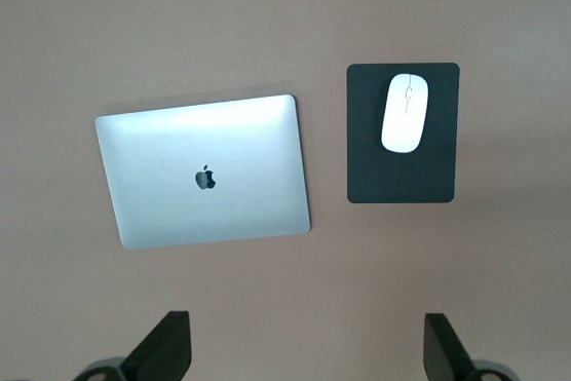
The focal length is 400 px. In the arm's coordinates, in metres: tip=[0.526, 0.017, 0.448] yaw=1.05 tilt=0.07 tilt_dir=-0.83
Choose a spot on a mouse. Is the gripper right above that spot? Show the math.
Mouse: at (405, 114)
Going straight down, the gripper lands at: (332, 176)
Offset right in the image ~ 0.106 m
Offset up in the image ~ 0.092 m
Image right, in the arm's axes = (cos(yaw), sin(yaw)) = (cos(1.05), sin(1.05)) = (0.498, 0.867)
Image up, in the arm's axes = (-sin(yaw), cos(yaw)) = (-0.867, 0.498)
Move = offset right * image right + offset up * image up = 0.106 * (0.498, 0.867) + 0.092 * (-0.867, 0.498) = (-0.027, 0.138) m
New position = tip + move = (0.526, 0.017) + (-0.027, 0.138) = (0.499, 0.155) m
Length of the move = sqrt((-0.027)**2 + 0.138**2) = 0.141 m
Lined up (within 0.02 m)? 0.141 >= 0.02, so no
